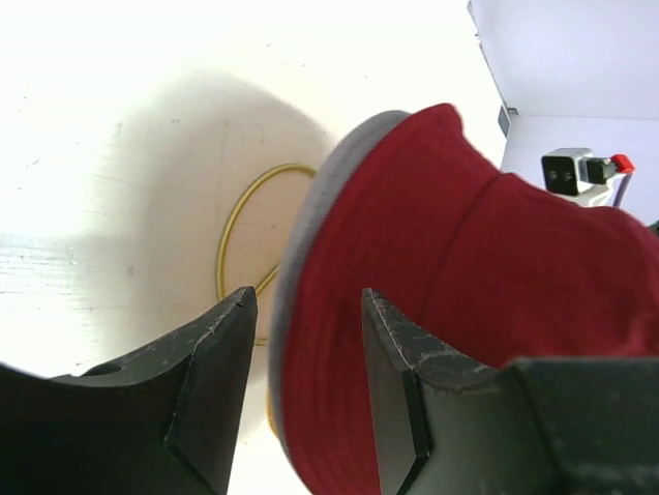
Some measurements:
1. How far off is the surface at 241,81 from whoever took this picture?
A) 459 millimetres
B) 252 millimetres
B)
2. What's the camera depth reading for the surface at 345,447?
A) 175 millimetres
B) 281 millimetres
A)
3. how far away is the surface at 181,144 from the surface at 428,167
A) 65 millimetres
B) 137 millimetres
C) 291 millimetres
B)
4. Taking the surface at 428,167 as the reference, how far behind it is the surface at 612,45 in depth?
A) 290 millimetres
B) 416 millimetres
B)
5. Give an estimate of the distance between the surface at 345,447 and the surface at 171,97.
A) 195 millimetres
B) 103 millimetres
A)
